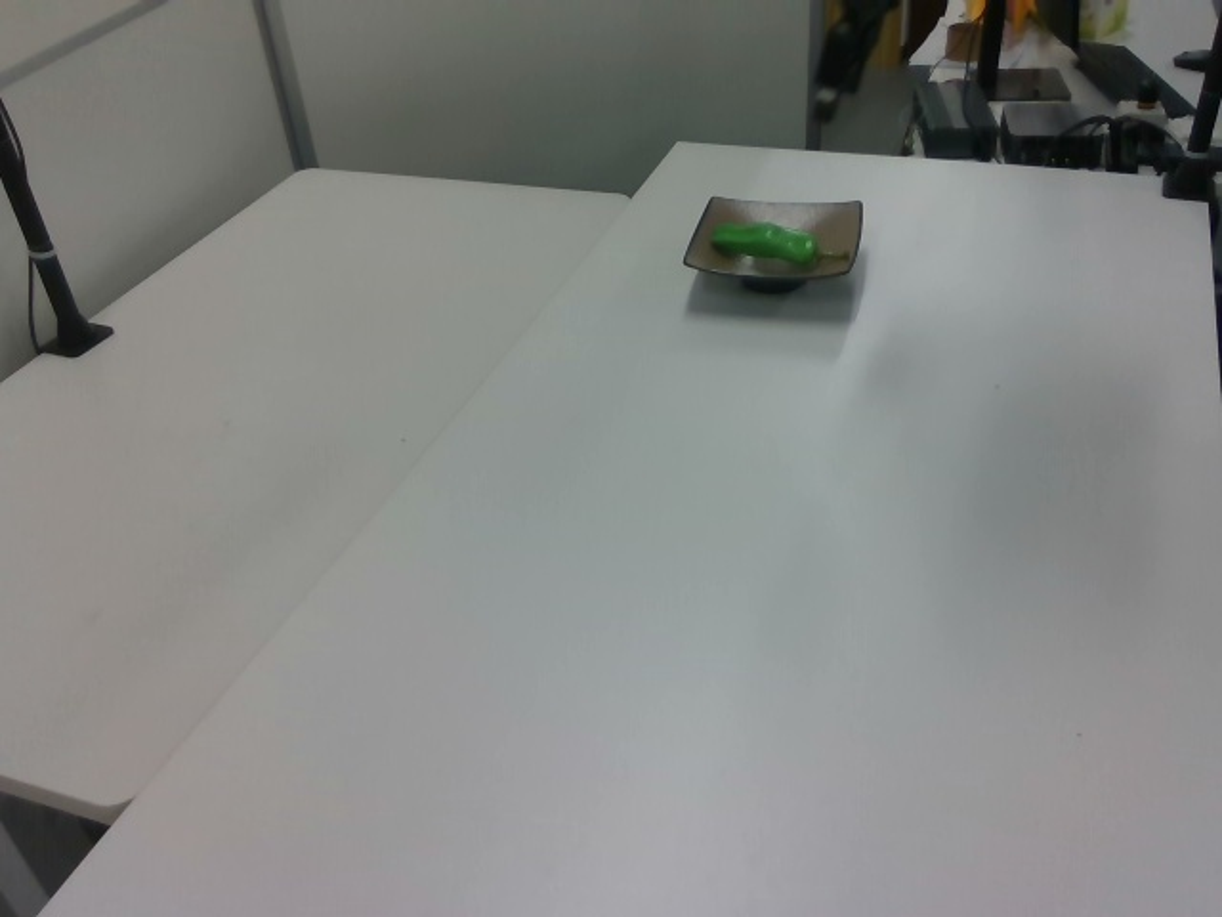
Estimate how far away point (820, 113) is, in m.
1.22
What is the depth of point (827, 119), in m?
1.23
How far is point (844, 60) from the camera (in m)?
1.17
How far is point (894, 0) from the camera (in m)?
1.17
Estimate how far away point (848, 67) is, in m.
1.19
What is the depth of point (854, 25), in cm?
117.6
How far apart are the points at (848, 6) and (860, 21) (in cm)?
1.9
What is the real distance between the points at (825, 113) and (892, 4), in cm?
12.2
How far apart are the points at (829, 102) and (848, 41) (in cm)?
7.2
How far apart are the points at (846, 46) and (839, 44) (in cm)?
0.8
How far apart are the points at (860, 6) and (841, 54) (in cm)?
5.1
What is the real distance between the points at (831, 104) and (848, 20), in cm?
8.3
